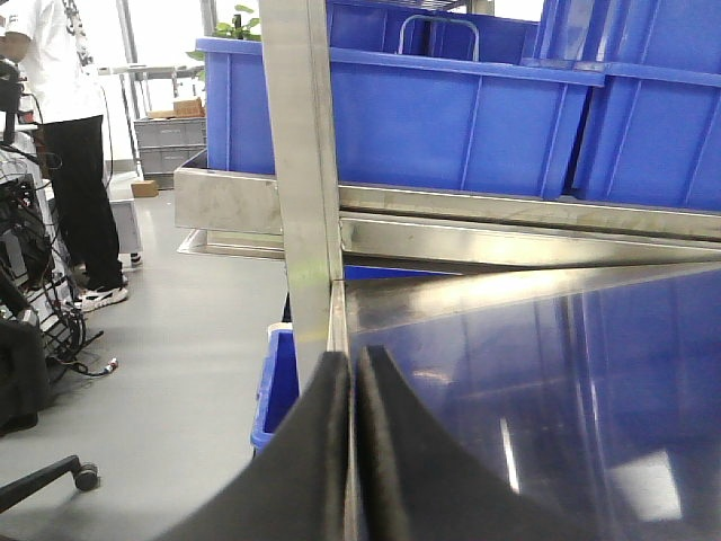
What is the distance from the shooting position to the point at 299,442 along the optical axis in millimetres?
81

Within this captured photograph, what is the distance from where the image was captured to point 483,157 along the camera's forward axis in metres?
0.684

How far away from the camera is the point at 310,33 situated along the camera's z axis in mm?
549

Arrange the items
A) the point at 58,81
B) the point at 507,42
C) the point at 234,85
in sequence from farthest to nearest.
the point at 58,81, the point at 507,42, the point at 234,85

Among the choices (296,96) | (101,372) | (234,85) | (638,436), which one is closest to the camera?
(638,436)

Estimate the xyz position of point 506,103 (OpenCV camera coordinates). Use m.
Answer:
(0.187, -0.169, 0.659)

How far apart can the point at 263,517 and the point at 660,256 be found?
0.683 meters

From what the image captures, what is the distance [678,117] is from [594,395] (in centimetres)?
43.4

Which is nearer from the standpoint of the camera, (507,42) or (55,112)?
(507,42)

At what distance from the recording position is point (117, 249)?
2.394m

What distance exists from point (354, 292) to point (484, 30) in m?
1.123

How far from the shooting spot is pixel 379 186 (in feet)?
2.150

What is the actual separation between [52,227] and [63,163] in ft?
0.849

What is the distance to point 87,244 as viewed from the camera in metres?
2.288

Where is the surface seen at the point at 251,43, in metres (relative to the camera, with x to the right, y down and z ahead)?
(-0.105, -0.222, 0.611)

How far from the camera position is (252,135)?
2.152ft

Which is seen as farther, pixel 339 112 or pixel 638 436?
pixel 339 112

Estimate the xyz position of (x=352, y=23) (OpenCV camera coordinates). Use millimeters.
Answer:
(7, -400, 1001)

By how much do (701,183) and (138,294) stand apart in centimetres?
223.0

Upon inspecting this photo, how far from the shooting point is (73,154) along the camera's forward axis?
7.040ft

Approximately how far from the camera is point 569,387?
411 millimetres

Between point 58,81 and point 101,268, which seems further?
point 101,268

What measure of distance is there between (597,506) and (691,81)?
53.2 centimetres
